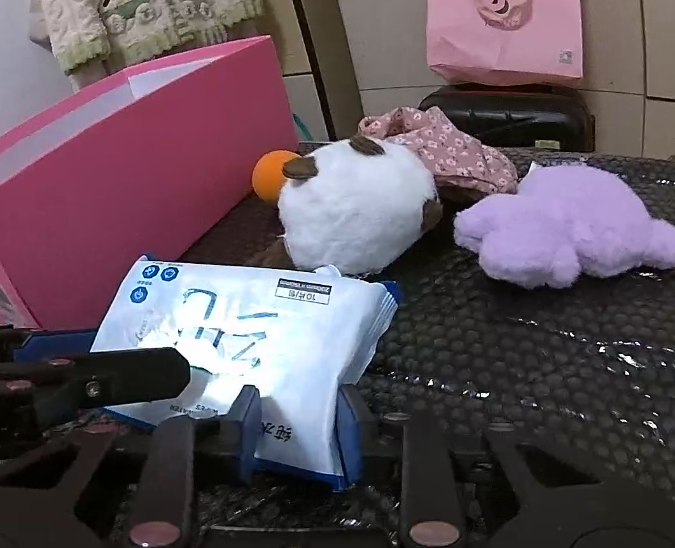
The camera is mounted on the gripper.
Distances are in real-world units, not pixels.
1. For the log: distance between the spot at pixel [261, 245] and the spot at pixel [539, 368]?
7.5 in.
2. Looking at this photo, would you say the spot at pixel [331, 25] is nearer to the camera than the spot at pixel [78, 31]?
No.
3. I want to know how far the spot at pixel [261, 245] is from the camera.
12.0 in.
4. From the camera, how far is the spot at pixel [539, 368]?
7.0 in.
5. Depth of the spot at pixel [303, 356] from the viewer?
5.9 in.
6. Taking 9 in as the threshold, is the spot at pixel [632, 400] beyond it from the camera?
No.
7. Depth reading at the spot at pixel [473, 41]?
32.3 in.
